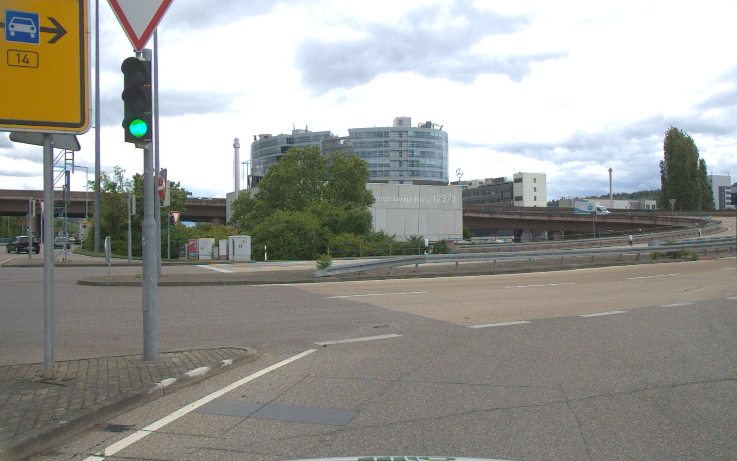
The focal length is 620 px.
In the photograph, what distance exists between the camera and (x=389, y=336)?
9821mm

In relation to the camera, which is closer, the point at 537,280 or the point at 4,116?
the point at 4,116

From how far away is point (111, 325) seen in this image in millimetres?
10959

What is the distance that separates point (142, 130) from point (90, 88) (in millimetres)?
717

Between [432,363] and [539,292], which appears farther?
[539,292]

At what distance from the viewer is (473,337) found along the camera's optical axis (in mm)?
9638

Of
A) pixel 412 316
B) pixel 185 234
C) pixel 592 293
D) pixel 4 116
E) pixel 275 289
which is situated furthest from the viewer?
pixel 185 234

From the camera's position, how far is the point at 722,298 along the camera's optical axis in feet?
51.2

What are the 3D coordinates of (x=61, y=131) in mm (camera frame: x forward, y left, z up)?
(6257, 3154, 915)

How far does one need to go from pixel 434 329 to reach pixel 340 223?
131 ft

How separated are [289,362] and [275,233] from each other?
3941 centimetres

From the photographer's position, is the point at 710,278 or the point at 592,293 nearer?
the point at 592,293

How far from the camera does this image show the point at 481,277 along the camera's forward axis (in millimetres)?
22900

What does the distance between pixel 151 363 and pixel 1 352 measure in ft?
9.82

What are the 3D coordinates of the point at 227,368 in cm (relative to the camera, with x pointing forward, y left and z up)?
(705, 167, -153)

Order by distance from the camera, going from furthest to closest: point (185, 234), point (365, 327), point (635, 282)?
point (185, 234) > point (635, 282) > point (365, 327)

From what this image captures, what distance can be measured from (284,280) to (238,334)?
10.3m

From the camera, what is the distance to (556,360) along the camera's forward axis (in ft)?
25.6

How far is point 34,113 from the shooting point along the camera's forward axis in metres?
5.96

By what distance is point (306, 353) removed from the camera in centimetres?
838

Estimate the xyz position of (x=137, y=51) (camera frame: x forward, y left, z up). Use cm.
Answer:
(722, 276, 195)

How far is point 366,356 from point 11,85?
4.99 meters

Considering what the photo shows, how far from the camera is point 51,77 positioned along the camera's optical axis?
623cm
